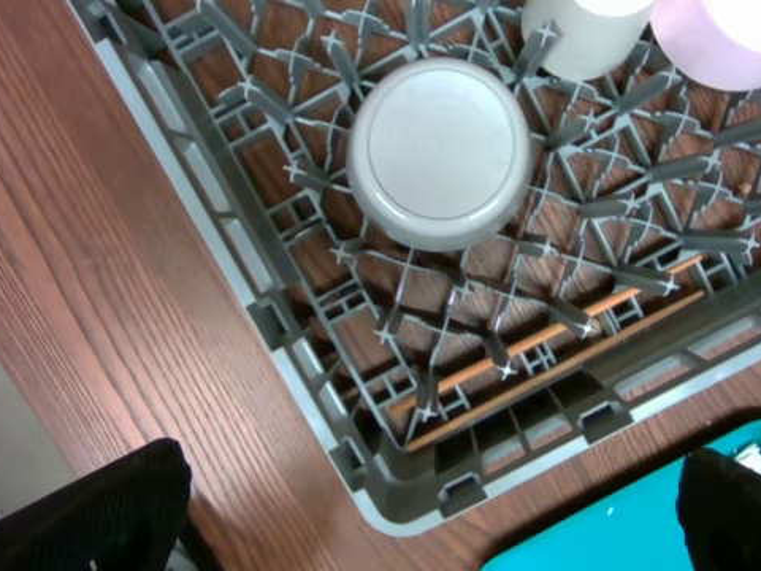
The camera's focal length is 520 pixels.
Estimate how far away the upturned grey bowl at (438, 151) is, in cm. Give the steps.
Actual span: about 10.3 cm
Edges: (374, 221), (507, 89)
Span in pixels = sqrt((507 - 374)^2 + (221 - 89)^2) = 187 px
Depth = focal length * actual span / span in pixels = 520 * 10.3 / 187 = 28.6 cm
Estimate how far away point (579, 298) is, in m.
0.378
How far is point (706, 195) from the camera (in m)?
0.356
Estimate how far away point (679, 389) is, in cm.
29.1
